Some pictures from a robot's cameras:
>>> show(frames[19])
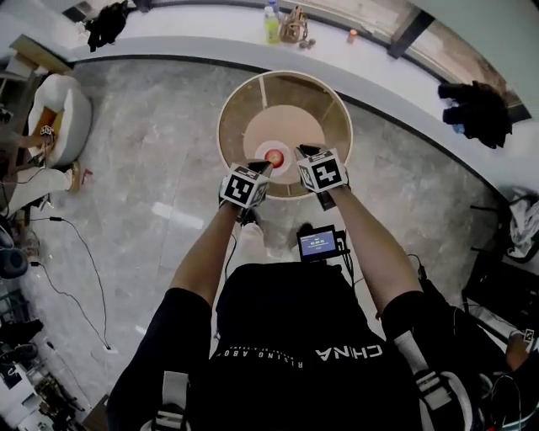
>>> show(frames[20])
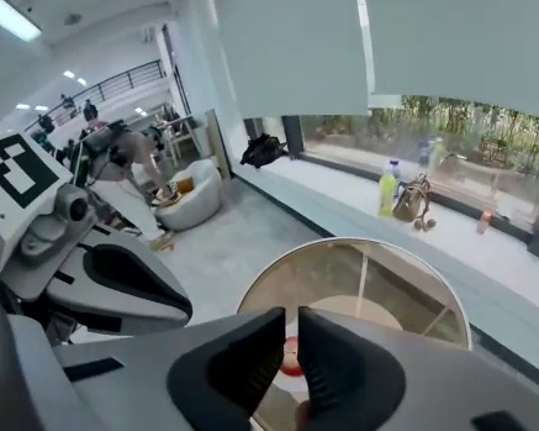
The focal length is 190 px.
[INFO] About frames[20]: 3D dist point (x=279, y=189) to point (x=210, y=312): 1.13 metres
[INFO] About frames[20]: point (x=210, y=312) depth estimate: 1.08 metres
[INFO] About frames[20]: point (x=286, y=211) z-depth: 1.75 metres
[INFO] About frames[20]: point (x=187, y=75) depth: 2.85 metres
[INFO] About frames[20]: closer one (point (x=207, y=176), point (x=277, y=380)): point (x=277, y=380)
